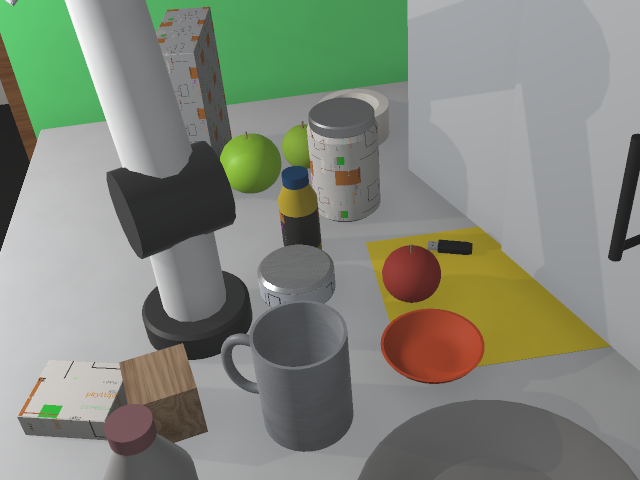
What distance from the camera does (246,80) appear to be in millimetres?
1216

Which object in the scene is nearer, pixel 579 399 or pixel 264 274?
pixel 579 399

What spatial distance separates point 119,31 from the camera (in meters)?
0.640

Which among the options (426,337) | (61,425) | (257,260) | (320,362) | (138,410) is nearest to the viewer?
(138,410)

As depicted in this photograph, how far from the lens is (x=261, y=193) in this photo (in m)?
1.017

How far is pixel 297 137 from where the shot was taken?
1.022 meters

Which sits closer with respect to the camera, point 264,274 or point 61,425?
point 61,425

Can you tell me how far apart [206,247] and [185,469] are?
0.913 ft

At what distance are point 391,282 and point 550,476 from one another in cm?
25.3

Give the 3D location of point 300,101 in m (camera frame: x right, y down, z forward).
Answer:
(-0.032, -0.225, 1.227)

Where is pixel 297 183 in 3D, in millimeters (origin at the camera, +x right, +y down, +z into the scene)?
(-25, -62, 834)

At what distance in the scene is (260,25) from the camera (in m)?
1.166

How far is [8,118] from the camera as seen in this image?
127.17 inches

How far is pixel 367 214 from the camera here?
3.099 feet

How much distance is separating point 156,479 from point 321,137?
501 millimetres

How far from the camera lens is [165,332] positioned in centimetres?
76.2

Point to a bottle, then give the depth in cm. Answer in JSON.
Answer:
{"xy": [299, 209], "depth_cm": 84.5}

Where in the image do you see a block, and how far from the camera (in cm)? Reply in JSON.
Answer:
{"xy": [166, 392], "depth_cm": 66.3}

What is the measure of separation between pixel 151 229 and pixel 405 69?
694 millimetres
